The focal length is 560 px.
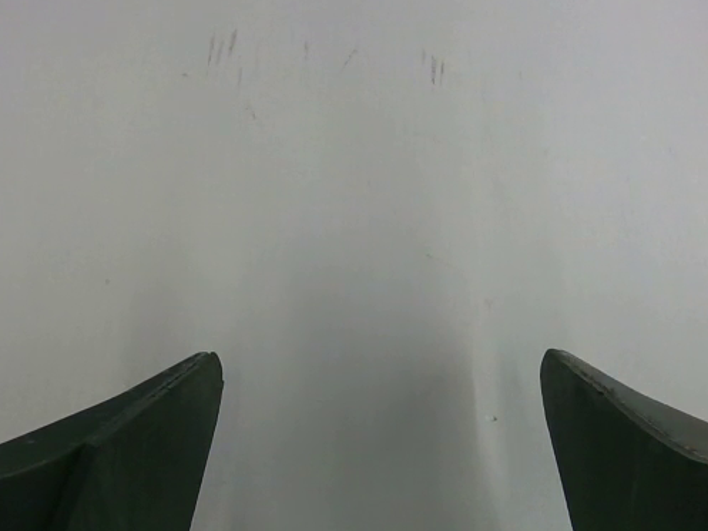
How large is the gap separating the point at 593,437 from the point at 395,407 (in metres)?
0.079

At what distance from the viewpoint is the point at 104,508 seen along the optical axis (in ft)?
0.289

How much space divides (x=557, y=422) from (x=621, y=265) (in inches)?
3.53

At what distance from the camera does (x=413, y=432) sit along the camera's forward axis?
0.176 m

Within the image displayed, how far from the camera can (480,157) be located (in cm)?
22.0

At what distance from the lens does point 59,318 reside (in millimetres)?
196

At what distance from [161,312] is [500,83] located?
0.164 meters

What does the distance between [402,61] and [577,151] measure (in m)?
0.083

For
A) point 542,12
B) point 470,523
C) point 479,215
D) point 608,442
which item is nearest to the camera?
point 608,442

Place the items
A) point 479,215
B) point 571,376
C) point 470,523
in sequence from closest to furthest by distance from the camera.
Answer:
point 571,376 < point 470,523 < point 479,215

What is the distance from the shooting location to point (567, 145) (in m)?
0.221

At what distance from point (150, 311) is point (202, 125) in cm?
8.0

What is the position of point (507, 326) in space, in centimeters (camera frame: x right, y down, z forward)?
(5.3, 2.1, 19.0)

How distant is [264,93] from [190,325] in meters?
0.104

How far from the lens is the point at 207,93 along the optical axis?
0.779 feet

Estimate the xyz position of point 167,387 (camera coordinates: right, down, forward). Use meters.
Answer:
(-0.039, 0.026, 0.116)

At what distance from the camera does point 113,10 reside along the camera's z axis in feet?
0.853

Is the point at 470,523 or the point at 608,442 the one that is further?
the point at 470,523

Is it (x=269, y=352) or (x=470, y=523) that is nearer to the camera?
(x=470, y=523)

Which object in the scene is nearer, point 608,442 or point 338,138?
point 608,442

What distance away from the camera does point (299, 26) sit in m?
0.253

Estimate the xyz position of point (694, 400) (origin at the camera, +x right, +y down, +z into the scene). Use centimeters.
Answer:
(11.2, 4.5, 17.6)

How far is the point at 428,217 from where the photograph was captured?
0.685ft
